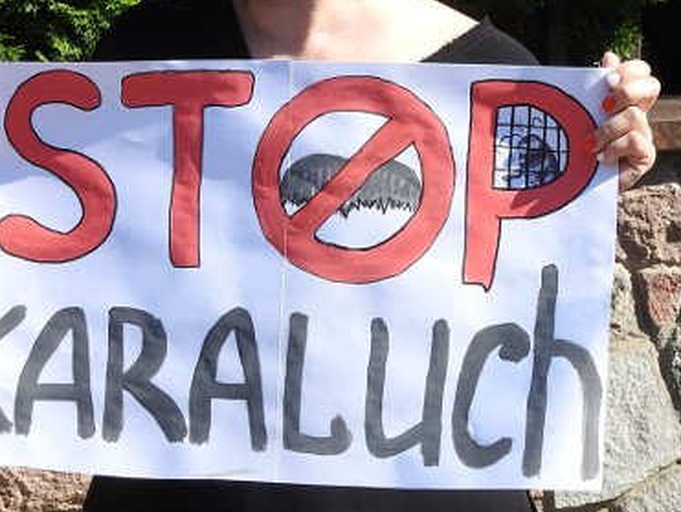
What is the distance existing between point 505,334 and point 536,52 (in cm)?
214

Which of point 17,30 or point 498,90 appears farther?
point 17,30

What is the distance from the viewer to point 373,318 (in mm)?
2184

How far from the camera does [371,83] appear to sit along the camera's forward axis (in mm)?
2191

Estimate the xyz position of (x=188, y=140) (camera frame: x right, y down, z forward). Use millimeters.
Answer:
(-184, -140, 2248)

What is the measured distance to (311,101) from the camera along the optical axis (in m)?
2.20

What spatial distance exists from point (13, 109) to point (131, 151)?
16 centimetres

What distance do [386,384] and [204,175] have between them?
0.34 meters

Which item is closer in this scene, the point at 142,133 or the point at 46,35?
the point at 142,133

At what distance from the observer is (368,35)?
2247 millimetres

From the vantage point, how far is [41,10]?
3.60m

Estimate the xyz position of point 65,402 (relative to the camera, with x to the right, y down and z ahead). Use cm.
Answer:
(-33, 18, 224)

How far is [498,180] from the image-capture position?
221 centimetres

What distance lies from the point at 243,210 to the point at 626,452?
1.90 metres

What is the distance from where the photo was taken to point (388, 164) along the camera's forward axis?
2.21 m

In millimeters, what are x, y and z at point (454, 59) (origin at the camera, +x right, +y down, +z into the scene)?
(137, -237, 2238)

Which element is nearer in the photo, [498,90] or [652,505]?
[498,90]

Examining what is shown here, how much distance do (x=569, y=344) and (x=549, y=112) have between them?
0.27 m

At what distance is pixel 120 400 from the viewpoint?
2221mm

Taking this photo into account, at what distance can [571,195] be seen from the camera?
219 cm

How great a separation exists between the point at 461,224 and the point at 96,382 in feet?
1.56
